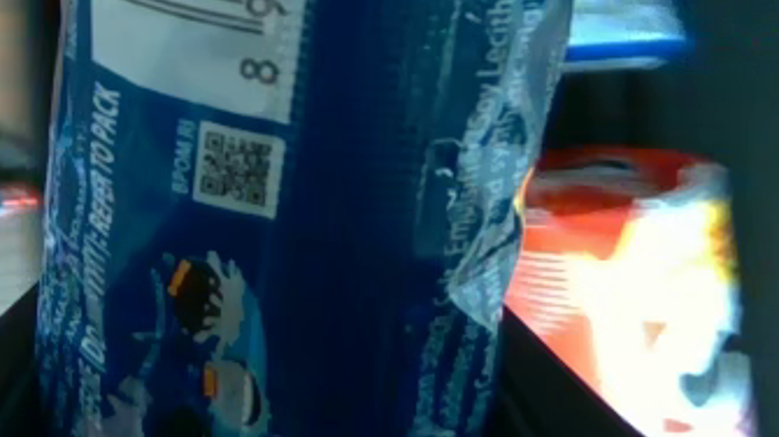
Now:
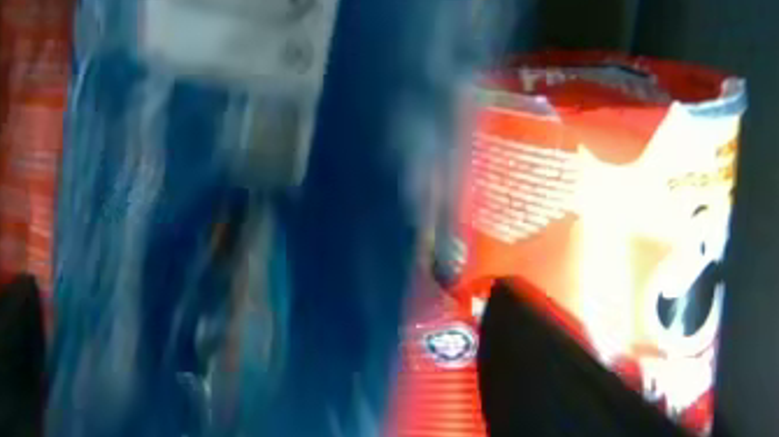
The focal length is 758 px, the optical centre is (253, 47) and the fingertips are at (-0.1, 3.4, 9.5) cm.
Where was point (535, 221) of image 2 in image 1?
[552, 319]
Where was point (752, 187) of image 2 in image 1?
[751, 253]
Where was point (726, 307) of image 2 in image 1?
[753, 375]
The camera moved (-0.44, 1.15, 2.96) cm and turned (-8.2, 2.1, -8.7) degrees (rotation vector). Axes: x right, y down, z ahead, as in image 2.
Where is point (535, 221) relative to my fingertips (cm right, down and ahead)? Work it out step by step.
In image 1: (552, 319)
Lens distortion: small
Corrected for the turn = (552, 319) rotated by (8.2, -2.1, 8.7) degrees = (475, 237)
Disparity in x = 475 − 535 = -60 px
Pixels from centre = 475 − 253 = 222 px
Depth = (focal length × move right − pixels from centre × move ahead) ÷ disparity = (758 × (-0.44) − 222 × 2.96) ÷ (-60) = (-333.52 − 657.12) ÷ (-60) = -990.64 ÷ (-60) = 16.5 cm
Right of the camera = (x − centre x) × depth ÷ focal length = (535 − 253) × 16.5 ÷ 758 = 6.1 cm
Down from the camera = (y − centre y) × depth ÷ focal length = (221 − 47) × 16.5 ÷ 758 = 3.8 cm
From the fingertips = (right, down, depth) − fingertips = (6.1, 3.8, 16.5) − (-0.1, 3.4, 9.5) = (6.2, 0.4, 7.0) cm
Between the fingers? no
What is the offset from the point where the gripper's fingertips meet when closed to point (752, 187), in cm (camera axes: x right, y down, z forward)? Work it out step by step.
In image 1: (751, 253)
Lens distortion: small
Corrected for the turn = (751, 253) rotated by (8.2, -2.1, 8.7) degrees = (670, 203)
Disparity in x = 670 − 752 = -82 px
Pixels from centre = 670 − 253 = 417 px
Depth = (focal length × move right − pixels from centre × move ahead) ÷ disparity = (758 × (-0.44) − 417 × 2.96) ÷ (-82) = (-333.52 − 1234.32) ÷ (-82) = -1567.84 ÷ (-82) = 19.1 cm
Right of the camera ≈ 12.8 cm
Down from the camera ≈ 3.6 cm
From the fingertips = (right, down, depth) − fingertips = (12.8, 3.6, 19.1) − (-0.1, 3.4, 9.5) = (12.9, 0.2, 9.6) cm
Between the fingers? no
